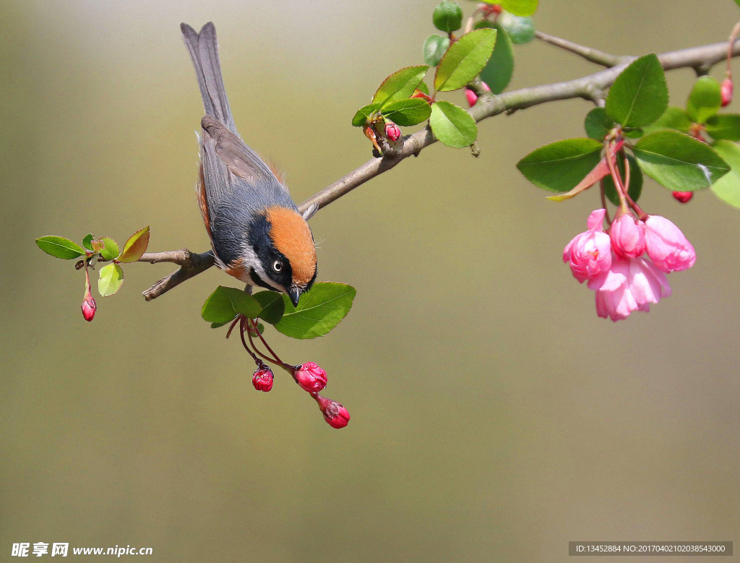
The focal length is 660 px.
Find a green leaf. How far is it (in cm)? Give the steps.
Position in the image: (679, 160)
Endpoints: (634, 148), (726, 173)
Size in the image = √((726 - 634)² + (173 - 148)²) = 95 px
Real size ≈ 2.9 cm
Depth = focal length · real size / size in the image = 660 · 2.9 / 95 = 20.1 cm
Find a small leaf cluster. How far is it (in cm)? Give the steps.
Position in the image: (626, 126)
Endpoints: (518, 164), (717, 106)
Size in the image = √((717 - 518)² + (164 - 106)²) = 207 px
Real size ≈ 6.5 cm
Depth = focal length · real size / size in the image = 660 · 6.5 / 207 = 20.7 cm
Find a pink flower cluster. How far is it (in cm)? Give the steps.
Position in the image: (627, 261)
Endpoints: (571, 270), (692, 249)
Size in the image = √((692 - 571)² + (270 - 249)²) = 123 px
Real size ≈ 3.8 cm
Depth = focal length · real size / size in the image = 660 · 3.8 / 123 = 20.4 cm
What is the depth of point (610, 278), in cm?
20.7
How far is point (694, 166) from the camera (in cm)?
20.0
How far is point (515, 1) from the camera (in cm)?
22.7
